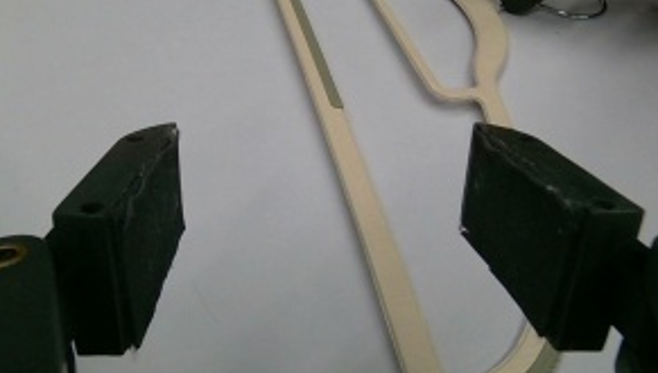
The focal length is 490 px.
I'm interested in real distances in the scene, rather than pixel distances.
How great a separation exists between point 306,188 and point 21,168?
0.121 m

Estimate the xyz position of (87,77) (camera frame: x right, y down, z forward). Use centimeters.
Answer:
(-12.1, -5.4, 23.4)

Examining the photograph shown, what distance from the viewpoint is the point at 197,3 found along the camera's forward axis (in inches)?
11.07

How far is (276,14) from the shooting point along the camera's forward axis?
28.3 cm

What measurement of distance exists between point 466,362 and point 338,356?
0.143 ft

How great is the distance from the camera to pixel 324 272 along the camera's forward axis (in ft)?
0.610

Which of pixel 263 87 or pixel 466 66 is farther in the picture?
pixel 466 66

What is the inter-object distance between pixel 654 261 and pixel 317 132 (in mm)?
168

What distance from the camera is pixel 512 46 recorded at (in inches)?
11.27

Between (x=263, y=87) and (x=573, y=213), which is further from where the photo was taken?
(x=263, y=87)

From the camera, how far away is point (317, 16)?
0.931 feet

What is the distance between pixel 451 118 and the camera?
24.4 centimetres

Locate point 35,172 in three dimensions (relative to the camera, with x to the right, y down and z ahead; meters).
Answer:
(-0.123, -0.006, 0.197)

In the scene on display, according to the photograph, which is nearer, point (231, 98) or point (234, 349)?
point (234, 349)

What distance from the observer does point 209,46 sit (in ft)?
0.847

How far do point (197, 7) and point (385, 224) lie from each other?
6.89 inches

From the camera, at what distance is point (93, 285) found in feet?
0.238

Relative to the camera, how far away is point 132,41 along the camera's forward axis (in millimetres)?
254

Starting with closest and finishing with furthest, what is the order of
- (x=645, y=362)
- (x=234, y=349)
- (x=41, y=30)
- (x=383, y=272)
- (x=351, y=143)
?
(x=645, y=362) < (x=234, y=349) < (x=383, y=272) < (x=351, y=143) < (x=41, y=30)

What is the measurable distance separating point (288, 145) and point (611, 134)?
16.0cm

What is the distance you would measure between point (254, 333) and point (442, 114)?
0.141m

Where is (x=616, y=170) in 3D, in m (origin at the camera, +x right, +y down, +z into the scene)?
(0.132, -0.008, 0.235)

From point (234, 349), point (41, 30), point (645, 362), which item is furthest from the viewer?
point (41, 30)
